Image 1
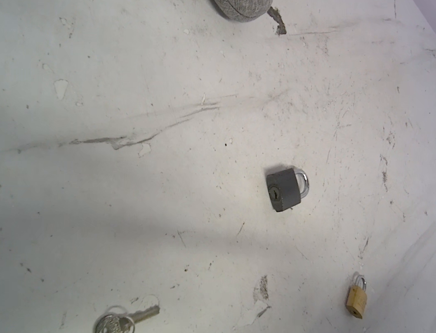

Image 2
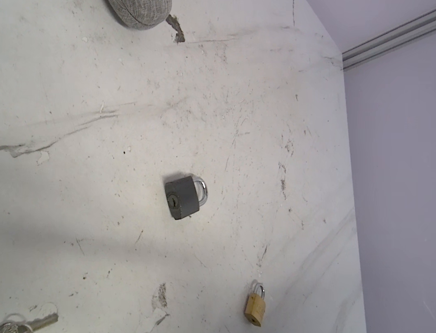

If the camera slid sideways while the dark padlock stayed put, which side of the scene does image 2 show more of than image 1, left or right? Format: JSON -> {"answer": "right"}
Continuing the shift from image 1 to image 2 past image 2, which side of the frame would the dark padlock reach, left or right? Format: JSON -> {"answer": "left"}
